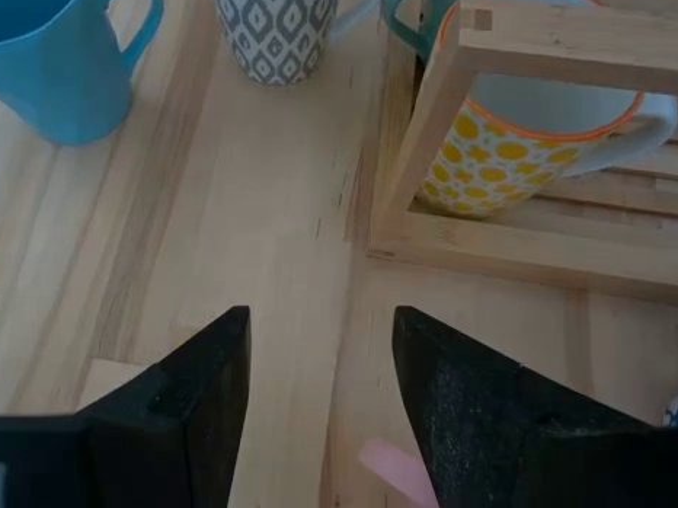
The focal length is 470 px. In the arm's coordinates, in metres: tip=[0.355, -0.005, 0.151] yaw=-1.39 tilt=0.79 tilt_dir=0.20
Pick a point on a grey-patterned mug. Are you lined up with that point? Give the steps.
Grey-patterned mug: at (281, 22)
Going straight down, the gripper lands at: (313, 412)
Error right in the picture ~ -0.016 m
Error up in the picture ~ 0.206 m
Picture right, in the arm's axes = (cos(yaw), sin(yaw)) = (cos(-1.39), sin(-1.39)) = (0.180, -0.984)
Picture up, in the arm's axes = (-sin(yaw), cos(yaw)) = (0.984, 0.180)
Move = error right * picture right + error up * picture up = -0.016 * (0.180, -0.984) + 0.206 * (0.984, 0.180) = (0.200, 0.053) m
Target = tip + move = (0.355, -0.005) + (0.200, 0.053) = (0.555, 0.048) m
Distance to move = sqrt(0.200**2 + 0.053**2) = 0.207 m
Lined up (within 0.02 m)? 0.207 >= 0.02, so no
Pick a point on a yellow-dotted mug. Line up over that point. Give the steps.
Yellow-dotted mug: at (534, 124)
Going straight down, the gripper lands at: (313, 412)
Error right in the picture ~ 0.092 m
Error up in the picture ~ 0.102 m
Picture right, in the arm's axes = (cos(yaw), sin(yaw)) = (cos(-1.39), sin(-1.39)) = (0.180, -0.984)
Picture up, in the arm's axes = (-sin(yaw), cos(yaw)) = (0.984, 0.180)
Move = error right * picture right + error up * picture up = 0.092 * (0.180, -0.984) + 0.102 * (0.984, 0.180) = (0.117, -0.072) m
Target = tip + move = (0.355, -0.005) + (0.117, -0.072) = (0.472, -0.077) m
Distance to move = sqrt(0.117**2 + (-0.072)**2) = 0.137 m
Lined up already (within 0.02 m)? 0.137 >= 0.02, so no
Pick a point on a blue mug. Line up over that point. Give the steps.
Blue mug: at (66, 70)
Going straight down, the gripper lands at: (313, 412)
Error right in the picture ~ -0.132 m
Error up in the picture ~ 0.166 m
Picture right, in the arm's axes = (cos(yaw), sin(yaw)) = (cos(-1.39), sin(-1.39)) = (0.180, -0.984)
Picture up, in the arm's axes = (-sin(yaw), cos(yaw)) = (0.984, 0.180)
Move = error right * picture right + error up * picture up = -0.132 * (0.180, -0.984) + 0.166 * (0.984, 0.180) = (0.140, 0.160) m
Target = tip + move = (0.355, -0.005) + (0.140, 0.160) = (0.495, 0.155) m
Distance to move = sqrt(0.140**2 + 0.160**2) = 0.213 m
Lined up already (within 0.02 m)? 0.213 >= 0.02, so no
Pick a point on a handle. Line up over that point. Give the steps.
Handle: at (621, 149)
Going straight down, the gripper lands at: (313, 412)
Error right in the picture ~ 0.146 m
Error up in the picture ~ 0.109 m
Picture right, in the arm's axes = (cos(yaw), sin(yaw)) = (cos(-1.39), sin(-1.39)) = (0.180, -0.984)
Picture up, in the arm's axes = (-sin(yaw), cos(yaw)) = (0.984, 0.180)
Move = error right * picture right + error up * picture up = 0.146 * (0.180, -0.984) + 0.109 * (0.984, 0.180) = (0.134, -0.124) m
Target = tip + move = (0.355, -0.005) + (0.134, -0.124) = (0.489, -0.129) m
Distance to move = sqrt(0.134**2 + (-0.124)**2) = 0.183 m
Lined up already (within 0.02 m)? 0.183 >= 0.02, so no
